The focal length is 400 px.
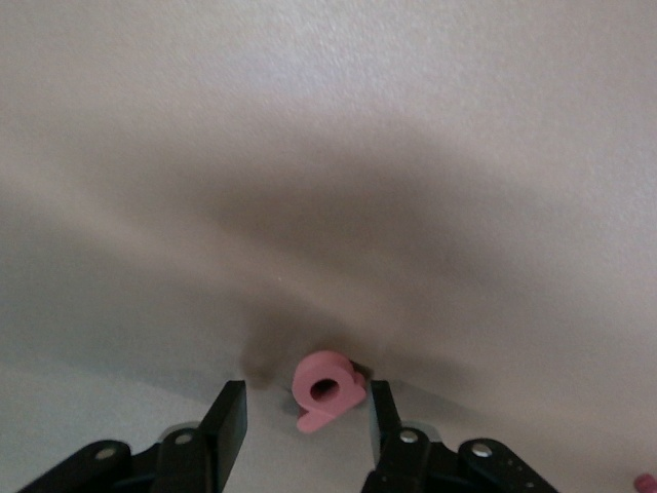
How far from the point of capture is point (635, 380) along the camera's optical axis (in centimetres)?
15.8

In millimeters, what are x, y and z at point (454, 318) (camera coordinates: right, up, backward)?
(46, -26, -150)

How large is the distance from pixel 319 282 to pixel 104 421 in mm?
115

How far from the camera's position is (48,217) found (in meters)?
0.139

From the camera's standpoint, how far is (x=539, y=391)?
16.1 centimetres

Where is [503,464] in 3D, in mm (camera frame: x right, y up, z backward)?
(44, -54, -100)

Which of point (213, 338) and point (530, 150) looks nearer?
point (530, 150)

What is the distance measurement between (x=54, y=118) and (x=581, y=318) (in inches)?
7.76

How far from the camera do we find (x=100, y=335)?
155 mm

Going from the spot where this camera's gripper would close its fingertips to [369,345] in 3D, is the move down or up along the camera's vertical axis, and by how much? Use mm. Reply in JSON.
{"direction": "up", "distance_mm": 26}

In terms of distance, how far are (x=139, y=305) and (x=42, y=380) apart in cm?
5.9

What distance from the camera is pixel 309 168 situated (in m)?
0.131

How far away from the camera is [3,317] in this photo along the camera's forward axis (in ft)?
0.503

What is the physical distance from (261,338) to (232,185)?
0.060 metres

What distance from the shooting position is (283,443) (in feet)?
0.567

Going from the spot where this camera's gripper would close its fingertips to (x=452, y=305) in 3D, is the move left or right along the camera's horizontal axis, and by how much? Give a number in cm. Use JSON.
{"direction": "right", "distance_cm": 5.5}

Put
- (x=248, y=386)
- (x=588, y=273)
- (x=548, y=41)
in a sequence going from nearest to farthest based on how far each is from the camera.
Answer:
(x=548, y=41), (x=588, y=273), (x=248, y=386)

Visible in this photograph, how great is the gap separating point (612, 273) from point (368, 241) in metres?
0.089

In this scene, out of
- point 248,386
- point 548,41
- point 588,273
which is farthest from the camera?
point 248,386

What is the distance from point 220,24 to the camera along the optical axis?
11.7cm

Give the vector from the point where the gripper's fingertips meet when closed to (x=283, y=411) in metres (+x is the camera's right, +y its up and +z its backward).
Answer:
(-0.010, -0.005, -0.002)

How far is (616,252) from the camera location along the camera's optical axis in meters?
0.139

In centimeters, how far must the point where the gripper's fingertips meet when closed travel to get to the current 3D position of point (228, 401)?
3.6

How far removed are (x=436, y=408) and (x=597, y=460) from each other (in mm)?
78

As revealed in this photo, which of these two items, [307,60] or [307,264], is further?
[307,264]

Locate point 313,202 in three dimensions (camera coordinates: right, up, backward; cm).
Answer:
(-0.6, 1.6, -13.5)
